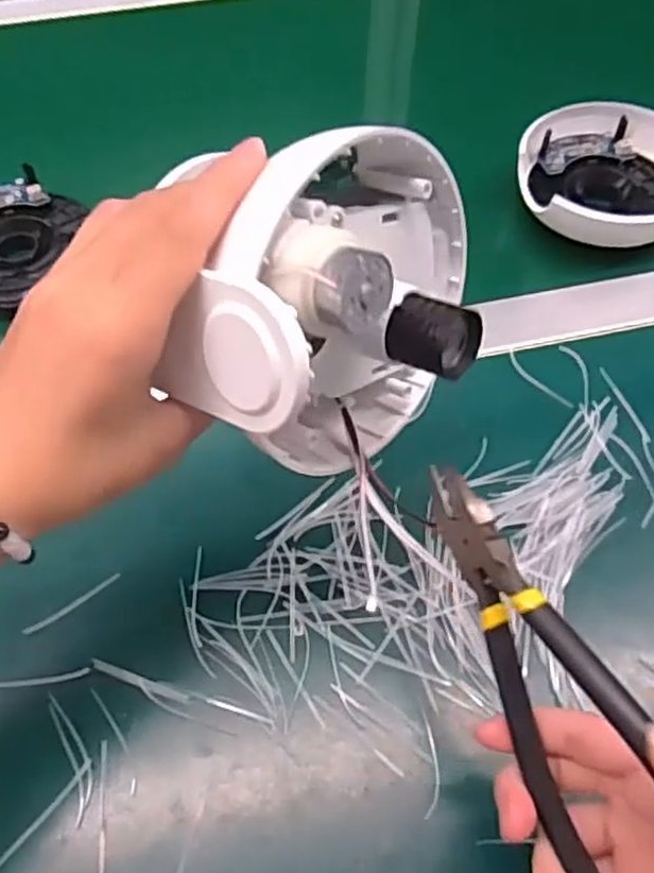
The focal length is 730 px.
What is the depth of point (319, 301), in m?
0.21
